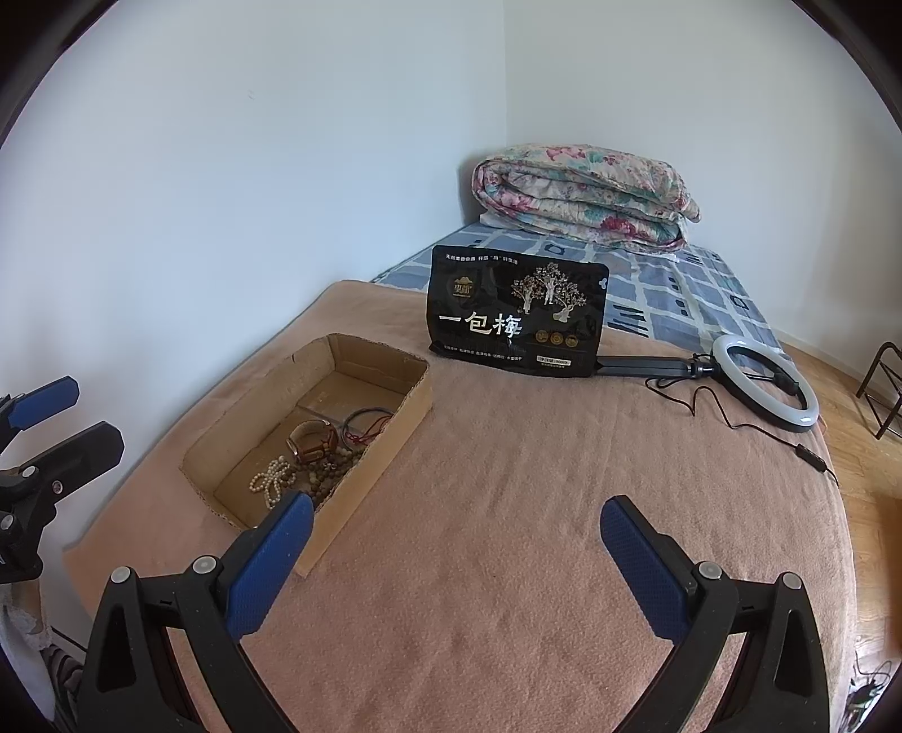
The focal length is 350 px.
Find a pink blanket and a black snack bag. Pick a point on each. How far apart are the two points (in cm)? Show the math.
Pink blanket: at (471, 599), depth ≈ 24.2 cm
Black snack bag: at (527, 314), depth ≈ 43.9 cm
Difference in the image plane ≈ 28.0 cm
Depth difference = 43.9 − 24.2 = 19.7 cm
Distance = √(difference in the image plane² + depth difference²) = √(28.0² + 19.7²) = 34.2 cm
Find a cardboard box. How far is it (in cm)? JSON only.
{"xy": [339, 375], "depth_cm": 45.3}
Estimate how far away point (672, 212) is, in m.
0.792
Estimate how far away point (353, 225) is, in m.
0.662
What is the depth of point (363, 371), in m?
0.440
